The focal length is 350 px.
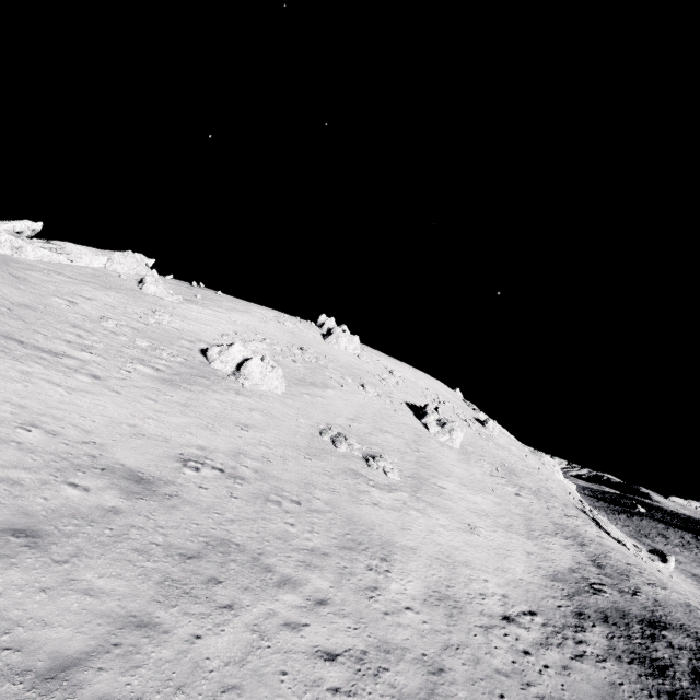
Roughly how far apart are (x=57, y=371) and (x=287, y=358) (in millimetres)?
23580

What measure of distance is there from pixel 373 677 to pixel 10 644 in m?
8.99

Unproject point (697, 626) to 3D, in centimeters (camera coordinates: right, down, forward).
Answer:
(2130, 1694, 2147)

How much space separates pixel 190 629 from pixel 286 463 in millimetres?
11227

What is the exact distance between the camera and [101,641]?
320 inches

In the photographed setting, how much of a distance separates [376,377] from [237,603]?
1647 inches

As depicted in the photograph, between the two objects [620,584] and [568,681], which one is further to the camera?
[620,584]

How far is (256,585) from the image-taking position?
11.6 meters

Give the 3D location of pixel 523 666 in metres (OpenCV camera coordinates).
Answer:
(6.68, 12.19, 13.48)

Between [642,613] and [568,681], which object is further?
[642,613]

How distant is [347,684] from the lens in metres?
9.67

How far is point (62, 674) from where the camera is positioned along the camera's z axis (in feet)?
23.7

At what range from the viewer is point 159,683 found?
780 cm

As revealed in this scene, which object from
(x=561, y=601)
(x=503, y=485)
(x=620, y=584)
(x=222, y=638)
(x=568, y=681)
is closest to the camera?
(x=222, y=638)

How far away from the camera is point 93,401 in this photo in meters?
17.5

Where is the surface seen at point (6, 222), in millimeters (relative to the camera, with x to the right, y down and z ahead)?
(-53502, -19819, 54438)

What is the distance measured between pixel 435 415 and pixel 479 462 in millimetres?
7294

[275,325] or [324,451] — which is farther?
[275,325]

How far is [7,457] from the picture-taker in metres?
11.9

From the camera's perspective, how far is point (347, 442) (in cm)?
2683

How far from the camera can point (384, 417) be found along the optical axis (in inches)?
1516

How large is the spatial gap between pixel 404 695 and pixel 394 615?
3.14m

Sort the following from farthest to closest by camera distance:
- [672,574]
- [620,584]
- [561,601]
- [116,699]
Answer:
[672,574] → [620,584] → [561,601] → [116,699]
